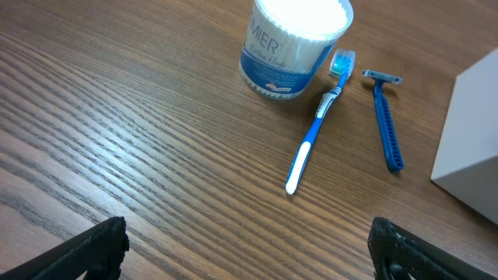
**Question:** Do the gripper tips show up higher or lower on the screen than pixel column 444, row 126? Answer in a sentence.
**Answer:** In the photo, the gripper tips appear lower than pixel column 444, row 126.

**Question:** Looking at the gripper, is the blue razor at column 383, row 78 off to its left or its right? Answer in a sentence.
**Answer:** The blue razor at column 383, row 78 lies to the gripper's right.

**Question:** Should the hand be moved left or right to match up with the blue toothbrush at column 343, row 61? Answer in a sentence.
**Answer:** To reach the blue toothbrush at column 343, row 61, the hand has to go right.

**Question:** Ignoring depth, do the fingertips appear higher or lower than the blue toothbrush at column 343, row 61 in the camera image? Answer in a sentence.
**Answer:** The fingertips are lower in the camera image.

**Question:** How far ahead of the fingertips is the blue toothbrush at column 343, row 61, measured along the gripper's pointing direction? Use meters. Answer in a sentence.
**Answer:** Ignoring sideways offset, the blue toothbrush at column 343, row 61 is ahead of the fingertips along the gripper's axis by 0.218 m.

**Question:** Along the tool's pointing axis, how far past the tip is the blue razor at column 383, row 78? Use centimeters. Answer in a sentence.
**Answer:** Measured along the approach axis, the fingertips are short of the blue razor at column 383, row 78 by 20.4 cm.

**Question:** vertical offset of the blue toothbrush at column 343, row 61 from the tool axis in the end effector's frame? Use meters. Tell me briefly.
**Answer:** It's 0.029 m up.

